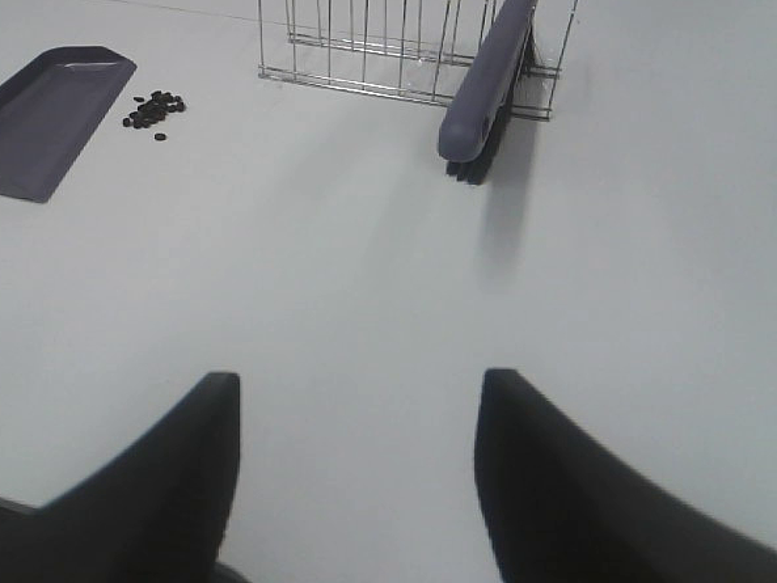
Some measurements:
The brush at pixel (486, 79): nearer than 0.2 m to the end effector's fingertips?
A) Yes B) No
B
